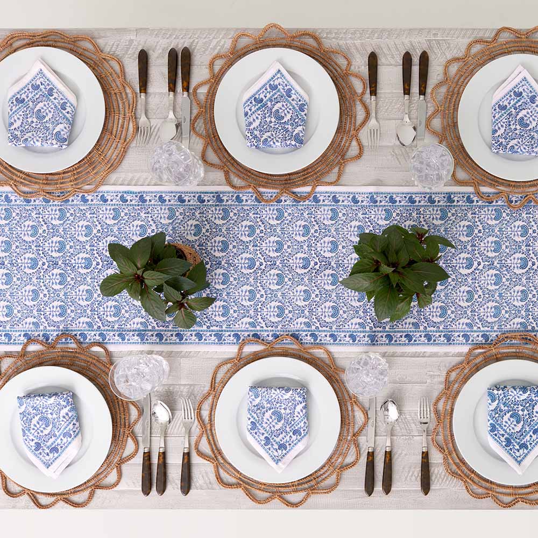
How far is the silver knife located at <146, 446> from me, looking through this camera? Give it in m.
1.64 metres
distance from camera to the silver fork located at <185, 447>? Give it in m.
1.65 metres
At what distance from the camera does the silver spoon located at <405, 123> appear? Give it in m.
1.65 metres
